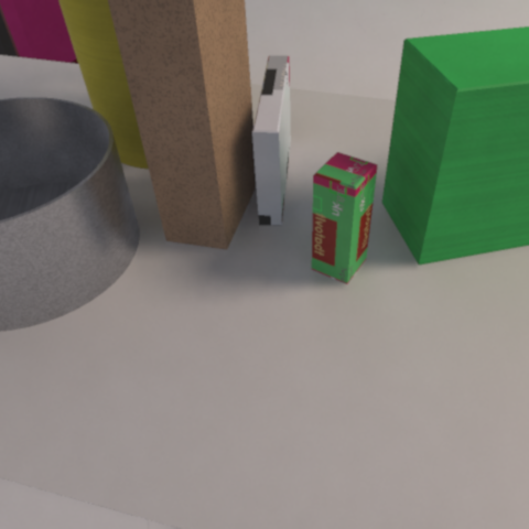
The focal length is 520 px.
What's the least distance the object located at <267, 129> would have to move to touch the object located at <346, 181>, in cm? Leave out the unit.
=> 3.2
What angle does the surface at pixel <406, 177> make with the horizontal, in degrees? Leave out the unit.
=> 90
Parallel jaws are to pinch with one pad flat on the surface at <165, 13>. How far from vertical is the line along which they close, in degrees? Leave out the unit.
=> 90
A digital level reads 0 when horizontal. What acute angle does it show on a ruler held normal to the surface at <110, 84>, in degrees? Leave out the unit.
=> 1
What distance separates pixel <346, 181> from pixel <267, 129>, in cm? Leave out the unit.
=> 5.6
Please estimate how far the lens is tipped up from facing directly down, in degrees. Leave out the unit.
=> 46
